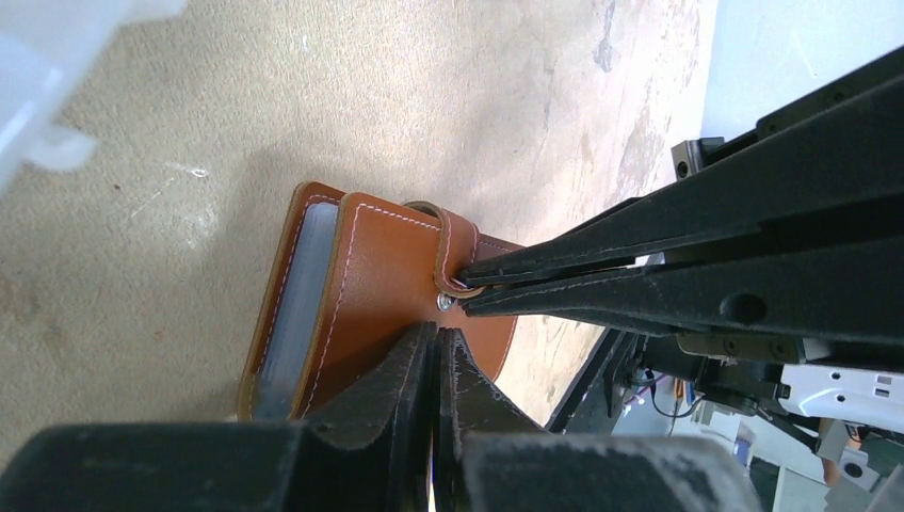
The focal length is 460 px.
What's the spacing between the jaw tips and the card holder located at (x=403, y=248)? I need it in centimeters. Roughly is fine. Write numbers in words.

three centimetres

